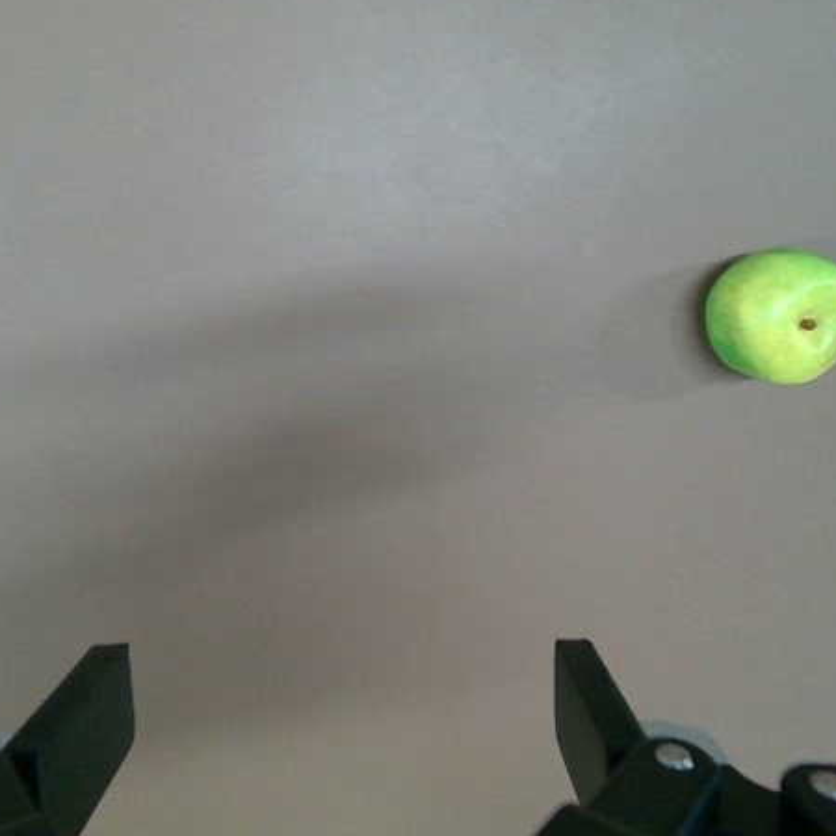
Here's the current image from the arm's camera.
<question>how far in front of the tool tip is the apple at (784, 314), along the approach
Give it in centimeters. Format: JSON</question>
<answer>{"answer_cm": 25.2}</answer>
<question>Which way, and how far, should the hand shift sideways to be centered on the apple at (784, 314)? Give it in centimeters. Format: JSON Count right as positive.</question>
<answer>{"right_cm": 23.8}</answer>
